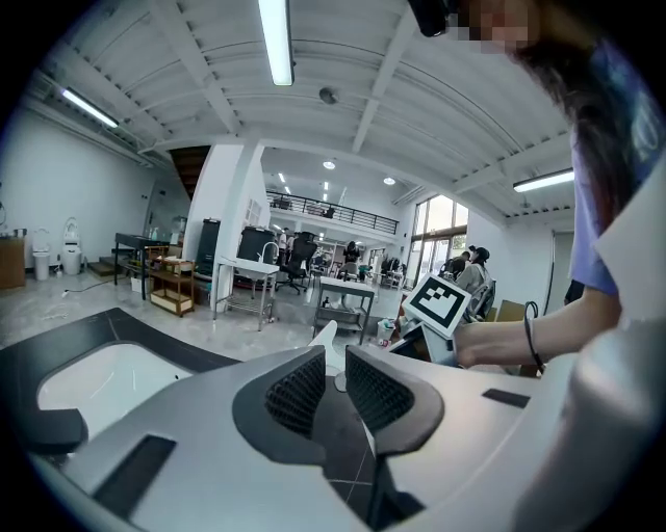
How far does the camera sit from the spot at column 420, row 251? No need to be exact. 17 ft.
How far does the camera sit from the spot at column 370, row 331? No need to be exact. 8 ft.
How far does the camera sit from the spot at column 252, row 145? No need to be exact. 6 ft.
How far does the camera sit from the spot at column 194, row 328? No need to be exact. 4 ft.
